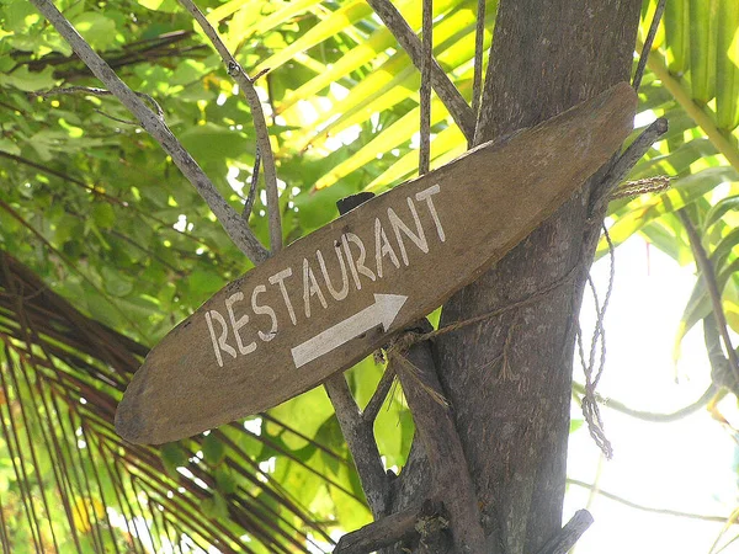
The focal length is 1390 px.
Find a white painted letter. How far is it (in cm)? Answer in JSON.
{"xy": [408, 232], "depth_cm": 177.5}
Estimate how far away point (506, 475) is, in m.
1.799
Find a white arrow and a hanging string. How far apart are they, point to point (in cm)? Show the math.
White arrow: pixel (350, 328), depth ≈ 180.0 cm
Hanging string: pixel (591, 357), depth ≈ 185.6 cm
Gap in the image plane ≈ 32.3 cm
Depth gap = 185.6 − 180.0 = 5.6 cm
Straight-line distance = √(gap in the image plane² + depth gap²) = √(32.3² + 5.6²) = 32.8 cm
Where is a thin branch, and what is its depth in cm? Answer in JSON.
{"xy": [356, 421], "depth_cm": 192.8}
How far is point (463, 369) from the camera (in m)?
1.838
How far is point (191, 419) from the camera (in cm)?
189.8
